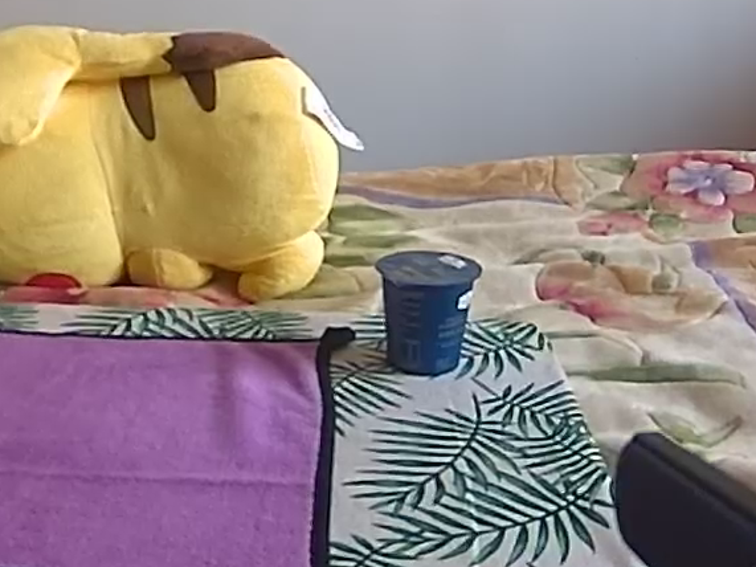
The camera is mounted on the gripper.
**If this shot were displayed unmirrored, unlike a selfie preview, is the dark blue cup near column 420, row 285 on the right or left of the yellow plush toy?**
Right

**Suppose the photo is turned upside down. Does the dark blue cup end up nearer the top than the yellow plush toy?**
Yes

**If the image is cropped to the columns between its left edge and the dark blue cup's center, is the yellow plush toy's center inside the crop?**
Yes

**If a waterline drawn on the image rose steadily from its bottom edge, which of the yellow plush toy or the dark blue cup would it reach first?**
The dark blue cup

